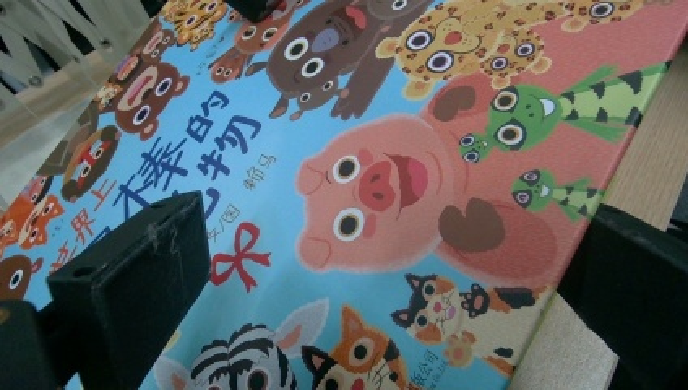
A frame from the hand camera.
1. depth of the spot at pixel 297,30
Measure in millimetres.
about 150 millimeters
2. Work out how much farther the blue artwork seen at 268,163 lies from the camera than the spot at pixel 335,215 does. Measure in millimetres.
about 25 millimeters
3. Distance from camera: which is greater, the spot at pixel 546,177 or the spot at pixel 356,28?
the spot at pixel 356,28
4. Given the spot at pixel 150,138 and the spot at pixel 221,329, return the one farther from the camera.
the spot at pixel 150,138
